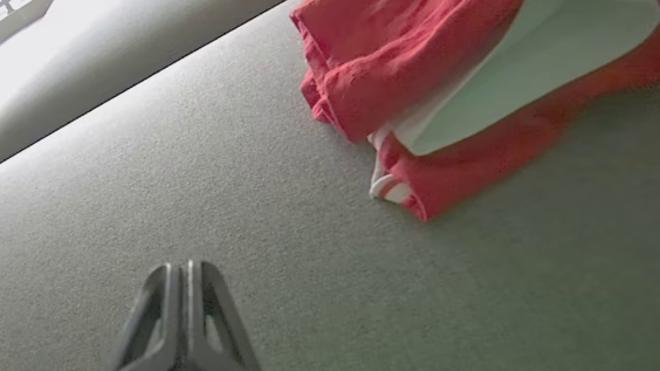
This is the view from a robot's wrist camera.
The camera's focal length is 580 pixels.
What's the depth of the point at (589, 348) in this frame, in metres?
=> 0.193
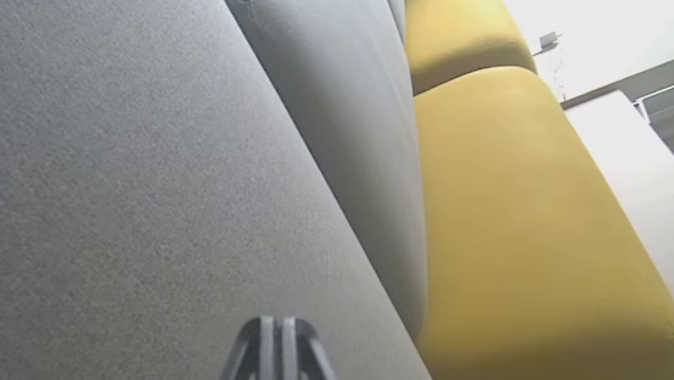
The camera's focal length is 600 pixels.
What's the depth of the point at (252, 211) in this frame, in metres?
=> 0.333
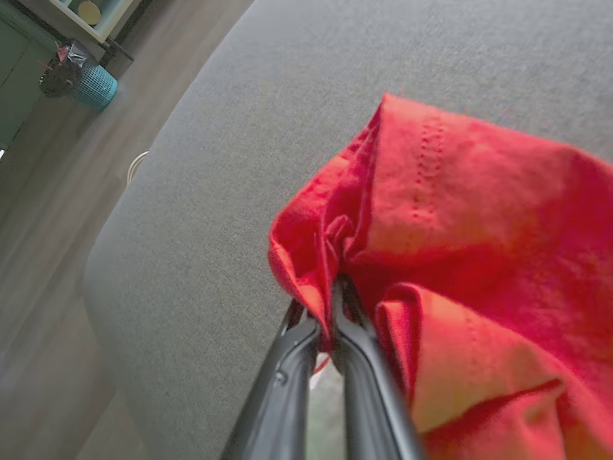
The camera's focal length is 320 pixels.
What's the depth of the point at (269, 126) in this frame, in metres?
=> 0.249
